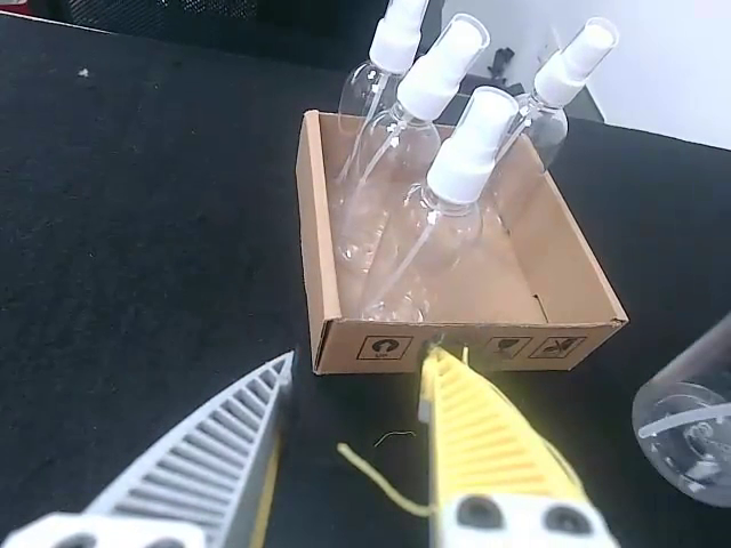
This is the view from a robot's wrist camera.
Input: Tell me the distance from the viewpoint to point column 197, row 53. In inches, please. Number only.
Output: 16.8
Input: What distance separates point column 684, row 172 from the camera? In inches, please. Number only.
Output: 18.5
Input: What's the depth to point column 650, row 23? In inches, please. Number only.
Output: 43.3
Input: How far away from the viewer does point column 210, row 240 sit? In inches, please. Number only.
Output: 12.3
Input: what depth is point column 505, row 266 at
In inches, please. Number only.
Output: 13.7
